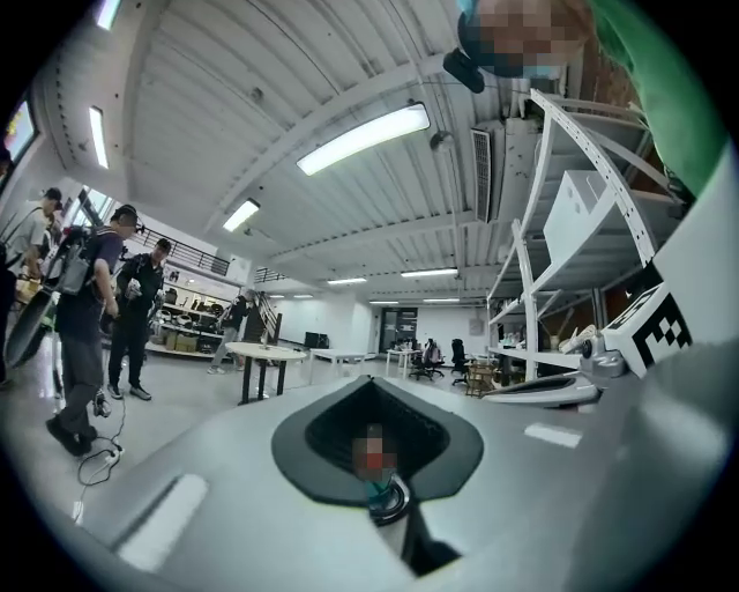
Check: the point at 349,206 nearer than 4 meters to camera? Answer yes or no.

Yes

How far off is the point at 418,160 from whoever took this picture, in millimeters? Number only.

1579

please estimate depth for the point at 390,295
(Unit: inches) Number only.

237.1

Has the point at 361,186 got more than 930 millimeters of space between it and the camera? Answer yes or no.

Yes

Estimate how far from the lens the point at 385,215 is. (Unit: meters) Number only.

2.567

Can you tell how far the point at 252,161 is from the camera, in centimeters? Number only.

157.5

